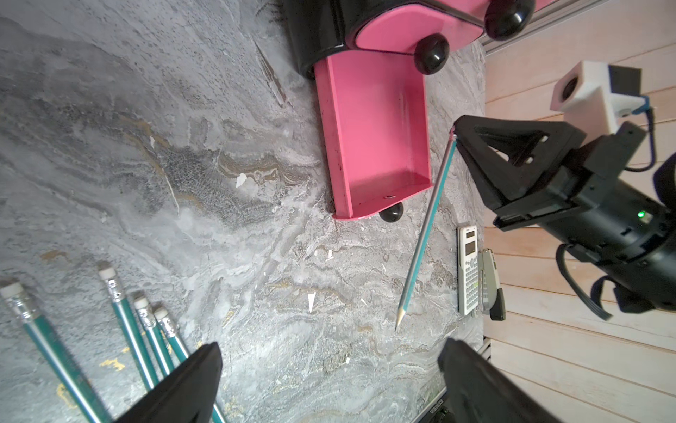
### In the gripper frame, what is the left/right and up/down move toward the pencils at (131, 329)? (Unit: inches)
4.9 inches to the left, then 1.4 inches down

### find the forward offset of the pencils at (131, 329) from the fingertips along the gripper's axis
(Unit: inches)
about 1.5 inches

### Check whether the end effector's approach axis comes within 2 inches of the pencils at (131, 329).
no

